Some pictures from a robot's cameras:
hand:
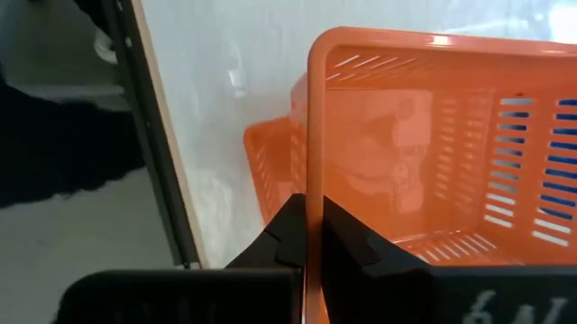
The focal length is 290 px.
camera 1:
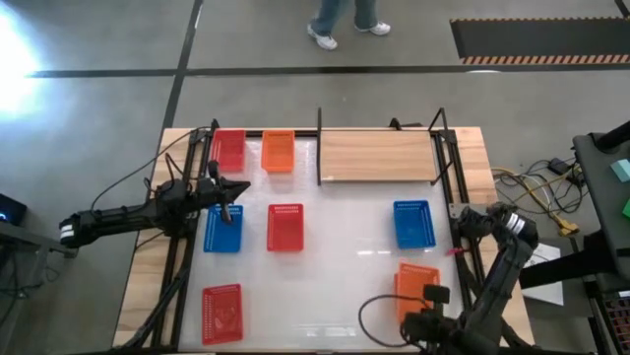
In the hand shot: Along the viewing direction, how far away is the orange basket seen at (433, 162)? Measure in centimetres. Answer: 19.8
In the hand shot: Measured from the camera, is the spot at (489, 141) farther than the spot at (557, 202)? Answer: yes
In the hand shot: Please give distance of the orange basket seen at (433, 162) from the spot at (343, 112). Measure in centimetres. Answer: 7.5
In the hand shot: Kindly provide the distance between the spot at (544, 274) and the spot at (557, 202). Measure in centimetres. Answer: 18.5
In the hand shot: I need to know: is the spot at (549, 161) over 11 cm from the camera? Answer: yes
